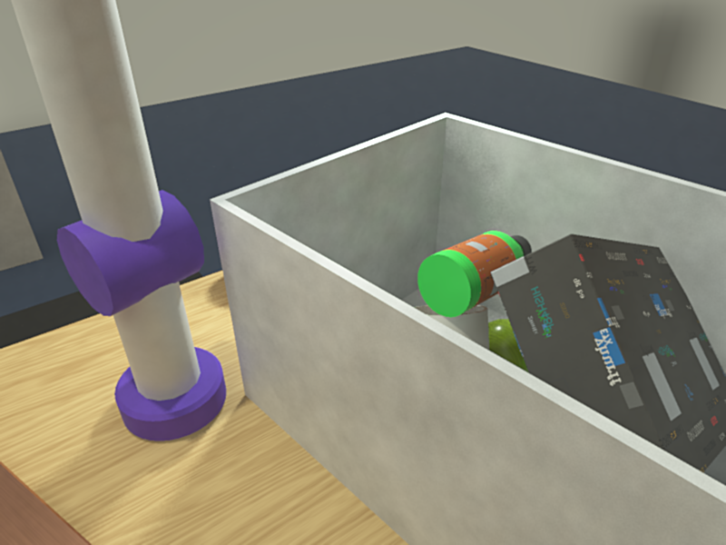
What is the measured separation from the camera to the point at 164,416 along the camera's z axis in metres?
0.494

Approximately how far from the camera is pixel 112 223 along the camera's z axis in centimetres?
40.3

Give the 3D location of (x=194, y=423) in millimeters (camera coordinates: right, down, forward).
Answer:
(-156, 140, 510)

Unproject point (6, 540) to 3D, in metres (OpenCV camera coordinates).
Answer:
(-0.273, 0.205, 0.420)

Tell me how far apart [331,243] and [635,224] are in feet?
0.931

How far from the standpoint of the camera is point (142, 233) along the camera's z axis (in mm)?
418

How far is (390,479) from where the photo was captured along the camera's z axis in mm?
407

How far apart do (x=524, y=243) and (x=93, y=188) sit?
37.2 cm

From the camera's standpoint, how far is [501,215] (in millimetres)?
602

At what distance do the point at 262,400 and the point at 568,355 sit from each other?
301 millimetres

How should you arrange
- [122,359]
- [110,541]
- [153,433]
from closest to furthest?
[110,541]
[153,433]
[122,359]

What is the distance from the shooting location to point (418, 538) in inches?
16.23

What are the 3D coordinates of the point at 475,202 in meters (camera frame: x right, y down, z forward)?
(0.127, -0.079, 0.620)

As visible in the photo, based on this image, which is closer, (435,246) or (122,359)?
(122,359)

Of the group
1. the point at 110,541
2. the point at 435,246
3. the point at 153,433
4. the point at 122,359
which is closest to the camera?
the point at 110,541

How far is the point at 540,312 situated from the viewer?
1.167 ft

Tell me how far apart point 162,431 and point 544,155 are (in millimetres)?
444

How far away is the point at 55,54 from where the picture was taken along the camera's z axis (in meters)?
0.335

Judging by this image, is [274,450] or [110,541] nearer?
[110,541]

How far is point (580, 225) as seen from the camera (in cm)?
53.8

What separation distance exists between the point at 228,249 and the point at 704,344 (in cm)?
40.6

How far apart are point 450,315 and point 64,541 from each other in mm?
349

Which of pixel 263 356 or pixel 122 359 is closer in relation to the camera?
pixel 263 356
